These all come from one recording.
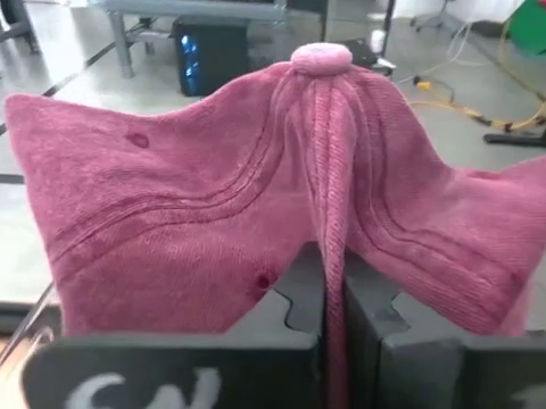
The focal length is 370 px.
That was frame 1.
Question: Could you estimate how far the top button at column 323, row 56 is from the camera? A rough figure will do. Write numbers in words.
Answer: Twelve centimetres

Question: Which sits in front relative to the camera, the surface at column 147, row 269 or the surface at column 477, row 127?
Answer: The surface at column 147, row 269

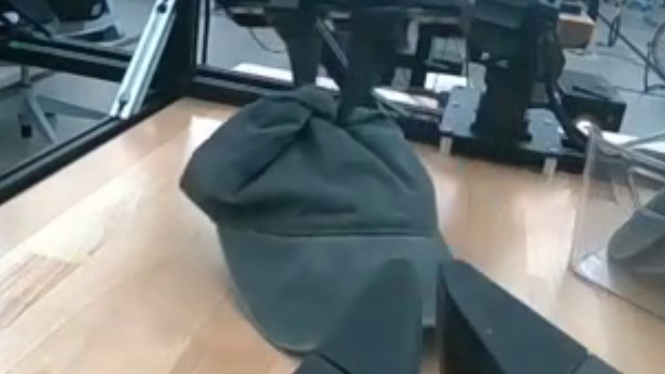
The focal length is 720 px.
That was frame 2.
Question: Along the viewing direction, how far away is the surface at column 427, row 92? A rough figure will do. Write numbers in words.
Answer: Ninety-four centimetres

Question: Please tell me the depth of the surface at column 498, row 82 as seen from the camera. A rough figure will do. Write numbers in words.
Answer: Seventy-four centimetres

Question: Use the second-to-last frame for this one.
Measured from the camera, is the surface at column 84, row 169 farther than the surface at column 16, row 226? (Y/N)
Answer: N

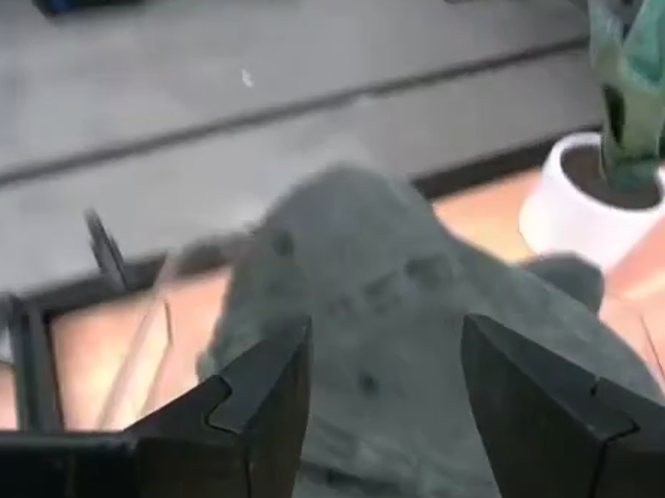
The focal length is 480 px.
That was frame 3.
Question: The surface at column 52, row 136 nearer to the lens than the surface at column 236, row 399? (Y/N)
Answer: N

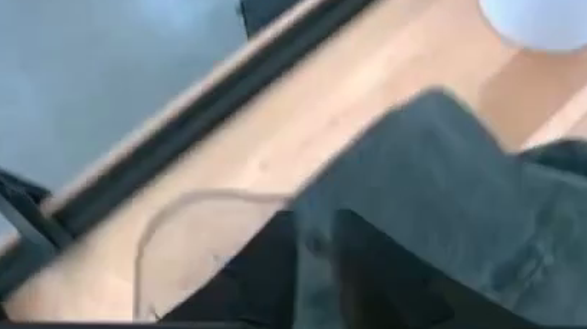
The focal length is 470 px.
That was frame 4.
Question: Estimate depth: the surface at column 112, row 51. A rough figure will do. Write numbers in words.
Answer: One hundred thirty-six centimetres

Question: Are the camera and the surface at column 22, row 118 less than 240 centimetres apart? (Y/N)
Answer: Y

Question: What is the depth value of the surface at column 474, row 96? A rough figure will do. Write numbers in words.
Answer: Thirty-three centimetres

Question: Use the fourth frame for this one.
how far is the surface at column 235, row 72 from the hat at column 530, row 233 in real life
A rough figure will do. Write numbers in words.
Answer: Twenty-one centimetres

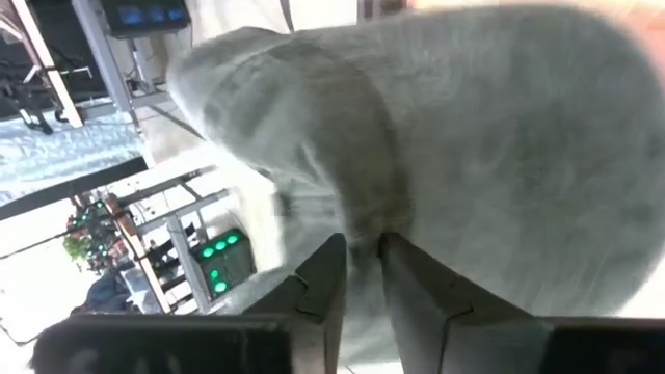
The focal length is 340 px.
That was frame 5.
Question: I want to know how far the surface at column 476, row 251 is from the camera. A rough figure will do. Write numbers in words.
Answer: Twelve centimetres

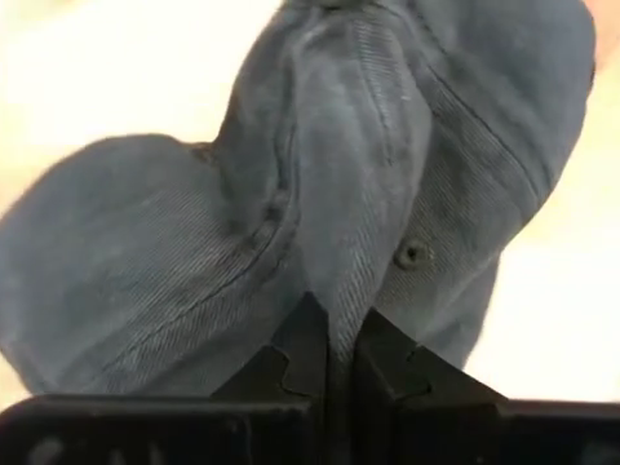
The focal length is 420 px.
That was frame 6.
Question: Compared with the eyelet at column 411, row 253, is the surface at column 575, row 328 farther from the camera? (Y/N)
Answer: Y

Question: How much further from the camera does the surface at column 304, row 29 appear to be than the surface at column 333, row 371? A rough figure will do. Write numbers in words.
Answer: Two centimetres

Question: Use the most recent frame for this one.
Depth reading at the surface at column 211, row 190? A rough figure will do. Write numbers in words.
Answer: Twelve centimetres

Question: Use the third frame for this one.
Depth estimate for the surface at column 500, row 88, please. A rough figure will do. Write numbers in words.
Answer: Two hundred thirty-five centimetres

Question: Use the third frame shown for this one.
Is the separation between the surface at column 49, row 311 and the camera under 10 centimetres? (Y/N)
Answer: N

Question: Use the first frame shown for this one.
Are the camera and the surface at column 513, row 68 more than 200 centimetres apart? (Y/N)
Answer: Y

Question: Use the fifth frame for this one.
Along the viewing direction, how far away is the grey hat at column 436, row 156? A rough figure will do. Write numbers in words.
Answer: Eleven centimetres

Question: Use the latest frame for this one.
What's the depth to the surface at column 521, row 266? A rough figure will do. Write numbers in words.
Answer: Twenty-six centimetres

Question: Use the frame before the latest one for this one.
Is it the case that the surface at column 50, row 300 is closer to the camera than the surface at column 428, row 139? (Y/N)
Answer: N

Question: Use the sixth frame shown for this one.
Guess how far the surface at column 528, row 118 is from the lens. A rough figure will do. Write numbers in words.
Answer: Twelve centimetres

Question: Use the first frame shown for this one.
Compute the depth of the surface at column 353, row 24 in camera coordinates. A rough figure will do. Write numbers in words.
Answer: Three hundred eighty-five centimetres

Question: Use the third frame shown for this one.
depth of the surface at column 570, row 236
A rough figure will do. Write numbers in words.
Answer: Thirty-nine centimetres

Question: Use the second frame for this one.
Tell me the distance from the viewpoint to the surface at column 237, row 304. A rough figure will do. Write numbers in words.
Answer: Forty-six centimetres

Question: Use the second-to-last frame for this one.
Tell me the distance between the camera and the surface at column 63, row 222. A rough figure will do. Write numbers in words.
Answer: Three hundred seven centimetres

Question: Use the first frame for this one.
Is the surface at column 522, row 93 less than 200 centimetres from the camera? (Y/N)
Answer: N

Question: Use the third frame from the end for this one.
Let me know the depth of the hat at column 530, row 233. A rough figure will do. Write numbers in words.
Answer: Twenty centimetres

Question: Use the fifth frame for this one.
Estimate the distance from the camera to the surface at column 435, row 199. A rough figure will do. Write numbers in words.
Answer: Twelve centimetres

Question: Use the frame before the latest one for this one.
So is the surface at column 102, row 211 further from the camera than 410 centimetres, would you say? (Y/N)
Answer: N

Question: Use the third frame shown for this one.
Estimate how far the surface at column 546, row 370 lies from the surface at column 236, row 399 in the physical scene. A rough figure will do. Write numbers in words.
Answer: Five centimetres

